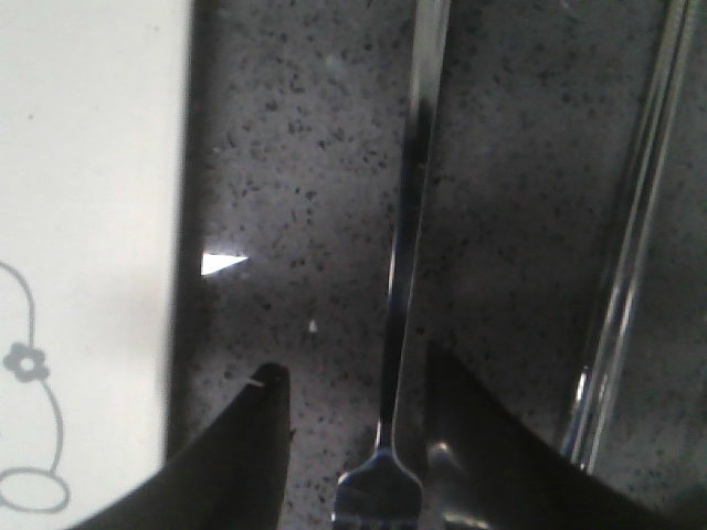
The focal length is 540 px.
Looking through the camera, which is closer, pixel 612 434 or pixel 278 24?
pixel 278 24

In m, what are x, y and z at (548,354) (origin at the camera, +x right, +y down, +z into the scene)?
(0.056, 0.029, 0.156)

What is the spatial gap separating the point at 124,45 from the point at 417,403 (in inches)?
4.83

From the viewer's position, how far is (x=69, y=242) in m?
0.144

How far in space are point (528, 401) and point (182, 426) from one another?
9.9cm

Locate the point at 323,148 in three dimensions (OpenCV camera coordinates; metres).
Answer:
(-0.007, -0.027, 0.144)

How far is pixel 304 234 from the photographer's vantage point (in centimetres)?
14.7

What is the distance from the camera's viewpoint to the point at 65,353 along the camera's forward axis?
0.149m

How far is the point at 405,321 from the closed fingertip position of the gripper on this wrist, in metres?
0.040

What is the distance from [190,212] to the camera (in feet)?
0.476

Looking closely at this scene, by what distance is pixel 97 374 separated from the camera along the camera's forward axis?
15.0 cm

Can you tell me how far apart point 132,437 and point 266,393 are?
0.254 ft

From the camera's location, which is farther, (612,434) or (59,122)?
(612,434)

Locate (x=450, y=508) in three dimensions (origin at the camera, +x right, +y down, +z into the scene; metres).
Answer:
(0.018, 0.047, 0.099)

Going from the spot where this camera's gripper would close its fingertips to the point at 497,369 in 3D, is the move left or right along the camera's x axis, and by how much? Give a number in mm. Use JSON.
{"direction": "right", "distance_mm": 39}

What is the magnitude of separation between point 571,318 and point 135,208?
0.403 feet

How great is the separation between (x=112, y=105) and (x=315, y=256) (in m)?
0.064

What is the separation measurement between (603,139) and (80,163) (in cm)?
13.7

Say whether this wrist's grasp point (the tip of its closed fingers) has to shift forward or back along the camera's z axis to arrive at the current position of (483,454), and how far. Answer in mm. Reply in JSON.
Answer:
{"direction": "back", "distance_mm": 38}

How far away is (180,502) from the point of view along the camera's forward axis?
67 millimetres

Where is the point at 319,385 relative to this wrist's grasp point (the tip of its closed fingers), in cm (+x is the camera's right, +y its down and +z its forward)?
(-1.2, 0.6, 3.8)

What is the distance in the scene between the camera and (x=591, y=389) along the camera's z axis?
158 millimetres

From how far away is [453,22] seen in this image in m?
0.140

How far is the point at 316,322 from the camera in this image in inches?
5.96
